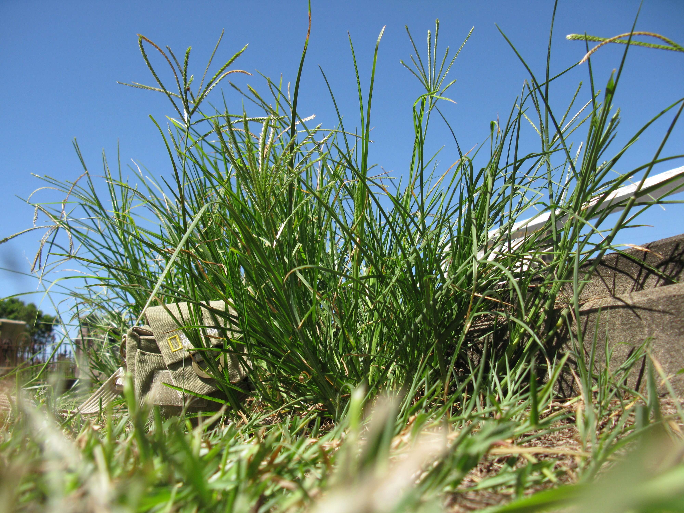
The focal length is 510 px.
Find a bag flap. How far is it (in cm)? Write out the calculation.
Position in the image: (180, 337)
Edge pixels: (153, 332), (230, 324)
Size in the image = sqrt((230 - 153)^2 + (332 - 324)^2) = 77 px
Physical size ≈ 9.5 cm
Depth = focal length * physical size / size in the image = 510 * 9.5 / 77 = 62.9 cm
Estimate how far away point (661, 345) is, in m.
0.47
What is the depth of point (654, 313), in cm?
47.4
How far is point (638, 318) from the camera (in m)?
0.49
